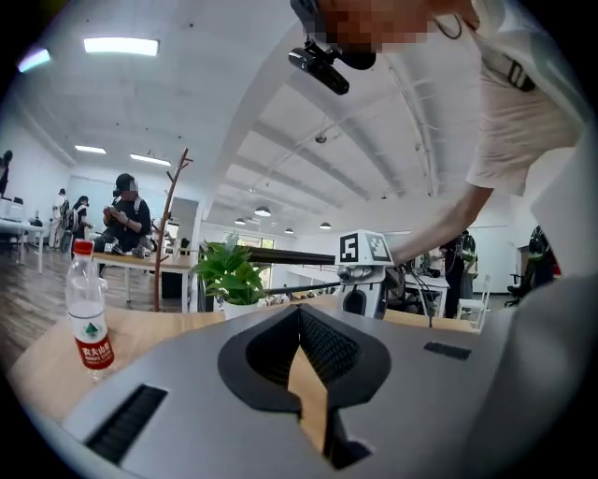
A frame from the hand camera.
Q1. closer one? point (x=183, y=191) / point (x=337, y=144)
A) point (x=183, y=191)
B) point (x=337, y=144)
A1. B

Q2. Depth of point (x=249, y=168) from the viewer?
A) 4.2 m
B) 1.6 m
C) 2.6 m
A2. A

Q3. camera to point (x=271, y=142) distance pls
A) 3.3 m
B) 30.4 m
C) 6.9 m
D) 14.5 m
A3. A

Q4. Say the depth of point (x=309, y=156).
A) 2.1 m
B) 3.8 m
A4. B

